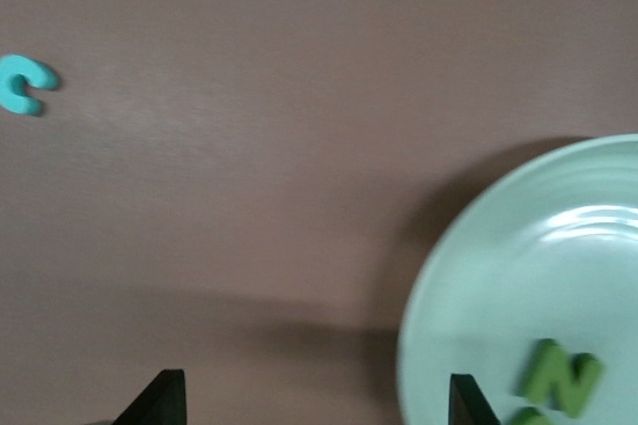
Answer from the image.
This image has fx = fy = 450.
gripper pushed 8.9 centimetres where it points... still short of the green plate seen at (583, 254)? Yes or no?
no
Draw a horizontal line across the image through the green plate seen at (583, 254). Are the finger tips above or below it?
below
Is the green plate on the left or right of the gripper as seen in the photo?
right
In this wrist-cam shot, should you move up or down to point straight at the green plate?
up
